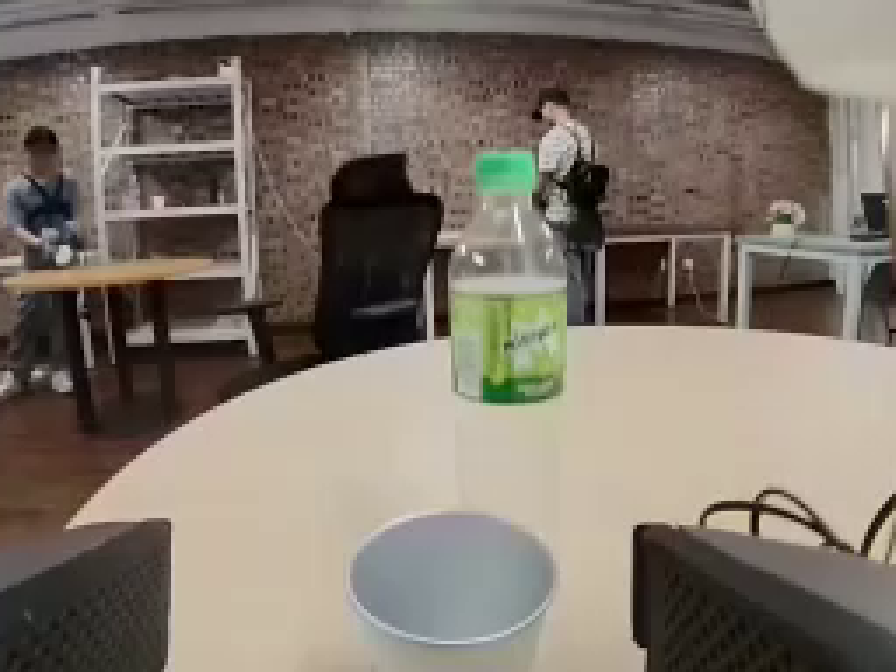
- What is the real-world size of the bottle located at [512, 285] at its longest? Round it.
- 12 cm
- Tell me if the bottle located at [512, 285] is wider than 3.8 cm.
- yes
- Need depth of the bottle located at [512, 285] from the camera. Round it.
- 24 cm
